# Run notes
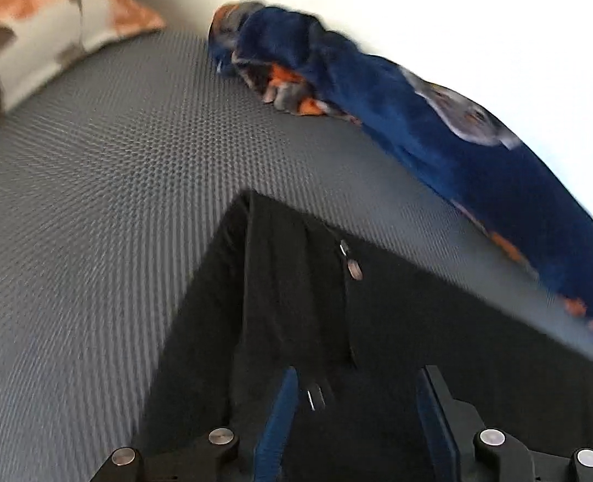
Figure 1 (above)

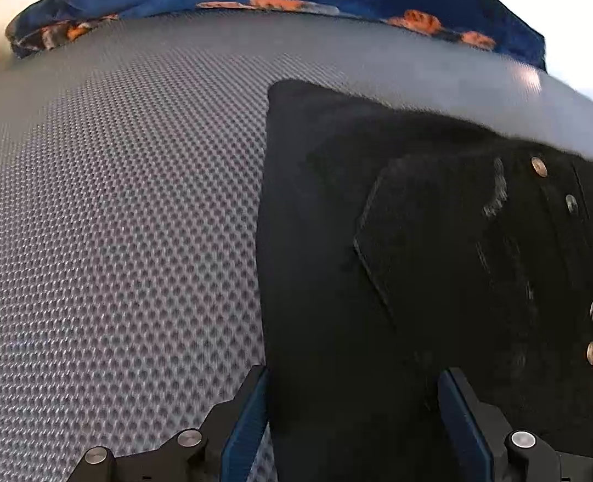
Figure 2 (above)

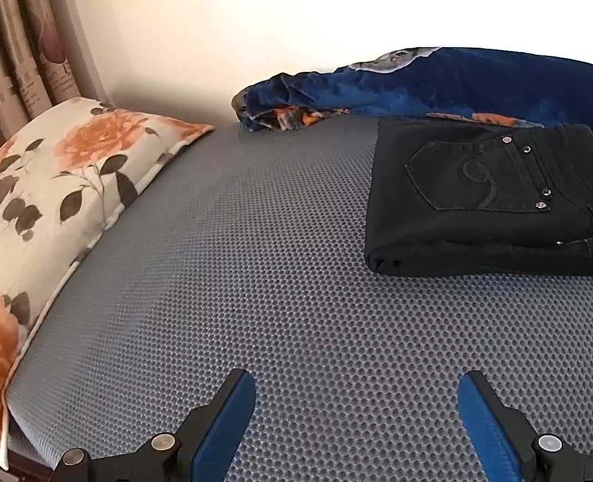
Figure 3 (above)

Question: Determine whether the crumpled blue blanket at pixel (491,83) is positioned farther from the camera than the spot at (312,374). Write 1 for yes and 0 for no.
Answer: 1

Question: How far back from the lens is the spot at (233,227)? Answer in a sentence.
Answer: The estimated depth of the spot at (233,227) from the camera is 35.4 centimeters.

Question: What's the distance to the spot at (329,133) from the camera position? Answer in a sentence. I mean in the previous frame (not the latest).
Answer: The spot at (329,133) has a depth from the camera of 15.4 centimeters.

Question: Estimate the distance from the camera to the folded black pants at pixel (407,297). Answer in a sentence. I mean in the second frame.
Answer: The folded black pants at pixel (407,297) appear at a camera distance of 11.8 centimeters.

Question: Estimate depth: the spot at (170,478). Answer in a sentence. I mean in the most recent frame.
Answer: The spot at (170,478) has a depth from the camera of 6.0 centimeters.

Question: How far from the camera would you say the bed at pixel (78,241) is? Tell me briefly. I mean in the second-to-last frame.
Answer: The depth of the bed at pixel (78,241) is 15.6 centimeters.

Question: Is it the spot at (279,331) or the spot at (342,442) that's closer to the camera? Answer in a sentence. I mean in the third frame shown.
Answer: Of the spot at (279,331) and the spot at (342,442), the lower depth value goes to the spot at (342,442).

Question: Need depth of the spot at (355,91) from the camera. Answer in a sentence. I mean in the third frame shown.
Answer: In camera coordinates, the spot at (355,91) has a depth of 44.8 centimeters.

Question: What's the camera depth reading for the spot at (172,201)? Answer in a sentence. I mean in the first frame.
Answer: From the lens, the spot at (172,201) is about 22.7 centimeters away.

